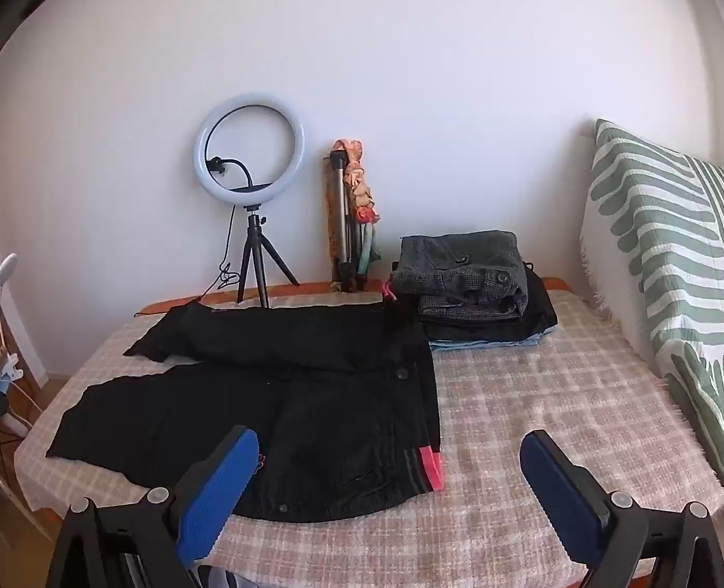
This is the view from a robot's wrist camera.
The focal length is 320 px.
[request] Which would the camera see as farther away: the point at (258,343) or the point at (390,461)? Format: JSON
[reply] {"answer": "point at (258,343)"}
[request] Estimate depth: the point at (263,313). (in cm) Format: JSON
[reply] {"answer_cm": 60.8}
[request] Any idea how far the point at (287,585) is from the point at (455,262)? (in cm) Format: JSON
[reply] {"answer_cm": 49.8}
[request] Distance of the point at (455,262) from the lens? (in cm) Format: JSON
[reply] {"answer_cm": 51.4}
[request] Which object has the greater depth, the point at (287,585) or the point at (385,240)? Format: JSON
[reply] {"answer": "point at (385,240)"}
